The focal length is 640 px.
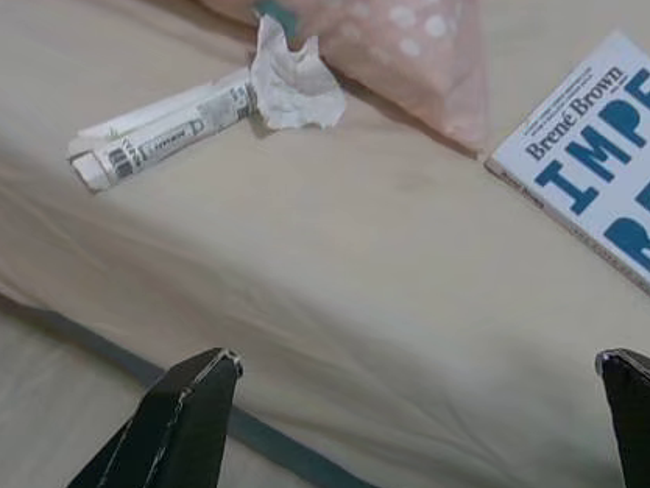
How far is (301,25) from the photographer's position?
44.2 cm

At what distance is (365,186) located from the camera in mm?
433

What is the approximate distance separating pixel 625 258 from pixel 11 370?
0.709 meters

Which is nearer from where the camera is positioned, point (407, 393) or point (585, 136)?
point (407, 393)

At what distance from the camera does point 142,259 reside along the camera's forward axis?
426 mm

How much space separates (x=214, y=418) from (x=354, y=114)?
0.389 metres

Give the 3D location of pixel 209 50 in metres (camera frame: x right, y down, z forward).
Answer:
(-0.083, -0.142, 0.475)

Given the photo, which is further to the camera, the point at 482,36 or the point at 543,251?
the point at 482,36

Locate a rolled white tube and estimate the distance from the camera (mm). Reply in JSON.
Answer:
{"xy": [159, 137], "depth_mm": 421}

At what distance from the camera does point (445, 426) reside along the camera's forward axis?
388 mm

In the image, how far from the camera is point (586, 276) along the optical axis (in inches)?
16.25

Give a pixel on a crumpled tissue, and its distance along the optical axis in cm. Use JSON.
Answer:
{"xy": [289, 80], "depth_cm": 44.8}

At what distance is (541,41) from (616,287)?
0.766 feet

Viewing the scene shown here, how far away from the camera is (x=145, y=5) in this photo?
0.485 meters

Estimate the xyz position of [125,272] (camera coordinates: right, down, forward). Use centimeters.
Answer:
(-13.6, 2.0, 44.5)

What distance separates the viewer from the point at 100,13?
0.477 m

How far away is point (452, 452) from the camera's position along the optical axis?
396 millimetres

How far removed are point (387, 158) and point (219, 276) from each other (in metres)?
0.145

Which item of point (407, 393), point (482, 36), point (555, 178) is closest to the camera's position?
point (407, 393)
